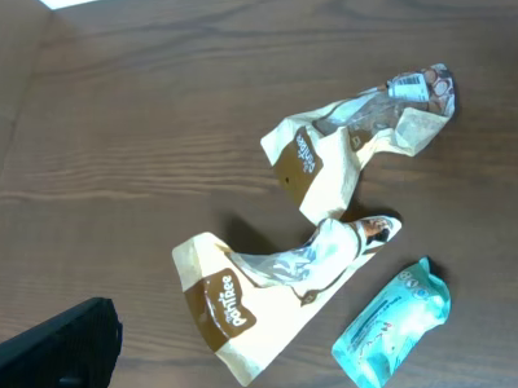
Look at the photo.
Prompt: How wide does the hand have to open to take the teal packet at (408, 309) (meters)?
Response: 0.051 meters

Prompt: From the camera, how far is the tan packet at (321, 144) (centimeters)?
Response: 42.0 centimeters

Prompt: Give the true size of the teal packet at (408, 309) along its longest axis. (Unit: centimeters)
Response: 11.2 centimeters

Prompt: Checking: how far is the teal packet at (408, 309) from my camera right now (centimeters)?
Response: 35.3 centimeters

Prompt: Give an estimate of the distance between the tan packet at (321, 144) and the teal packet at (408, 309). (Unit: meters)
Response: 0.174 meters

